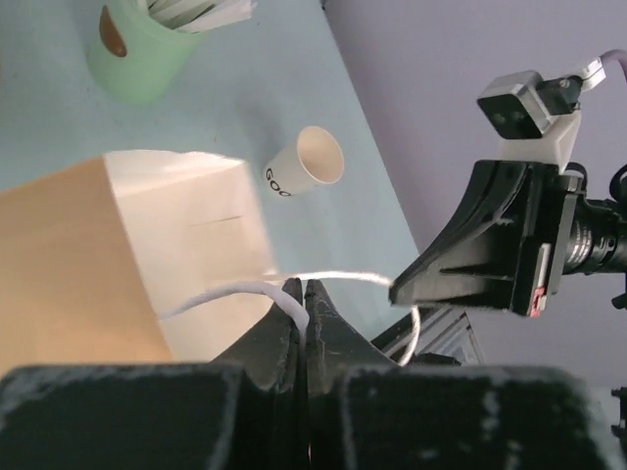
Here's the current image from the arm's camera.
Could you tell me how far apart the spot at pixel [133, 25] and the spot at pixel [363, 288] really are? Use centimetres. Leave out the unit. 52
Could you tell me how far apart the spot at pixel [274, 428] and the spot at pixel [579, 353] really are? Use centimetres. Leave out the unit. 91
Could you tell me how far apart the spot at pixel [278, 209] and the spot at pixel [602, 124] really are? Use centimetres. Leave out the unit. 53
